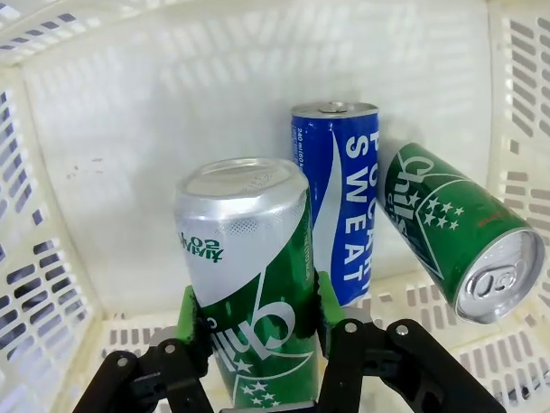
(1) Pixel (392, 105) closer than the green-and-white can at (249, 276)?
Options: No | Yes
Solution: No
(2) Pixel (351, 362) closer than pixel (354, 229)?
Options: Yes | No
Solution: Yes
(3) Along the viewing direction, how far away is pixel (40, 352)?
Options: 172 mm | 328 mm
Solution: 172 mm
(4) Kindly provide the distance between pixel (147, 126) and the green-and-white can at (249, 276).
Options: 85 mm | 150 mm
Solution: 150 mm
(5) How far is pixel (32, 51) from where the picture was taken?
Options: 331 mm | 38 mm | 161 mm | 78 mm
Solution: 161 mm
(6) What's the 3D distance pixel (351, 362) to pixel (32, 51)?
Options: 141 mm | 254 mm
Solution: 254 mm
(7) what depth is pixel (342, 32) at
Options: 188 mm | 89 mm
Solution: 188 mm
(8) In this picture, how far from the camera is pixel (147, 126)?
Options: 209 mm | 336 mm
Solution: 209 mm
